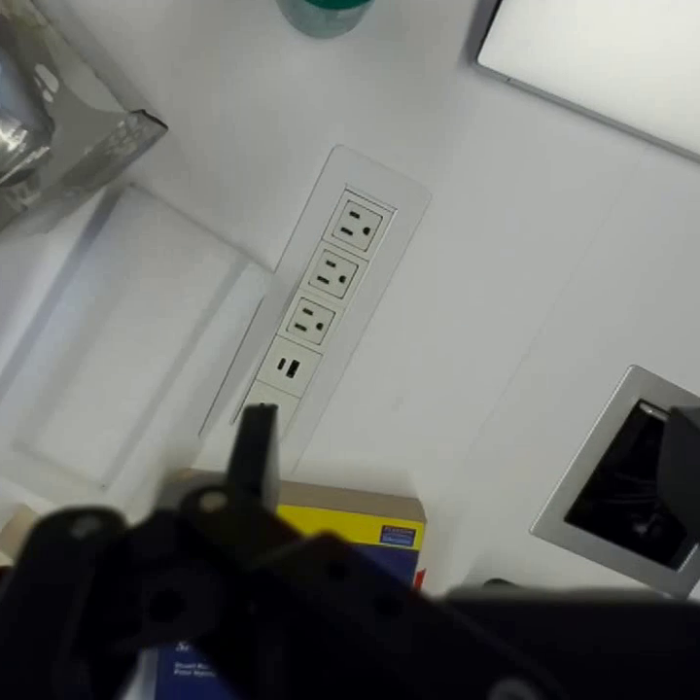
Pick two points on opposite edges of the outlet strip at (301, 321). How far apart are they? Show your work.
Actual size ≈ 7.6 cm
Opposite edges: (263, 302), (355, 348)
Size in the image = sqrt((355 - 263)^2 + (348 - 302)^2) = 103 px
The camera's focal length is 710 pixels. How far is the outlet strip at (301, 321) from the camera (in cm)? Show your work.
Depth = focal length * actual size / size in the image = 710 * 7.6 / 103 = 52.4 cm
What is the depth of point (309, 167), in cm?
48.9
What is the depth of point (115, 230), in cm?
48.8
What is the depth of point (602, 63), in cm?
46.8
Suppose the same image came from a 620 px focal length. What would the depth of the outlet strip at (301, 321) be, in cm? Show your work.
Depth = focal length * actual size / size in the image = 620 * 7.6 / 103 = 45.7 cm
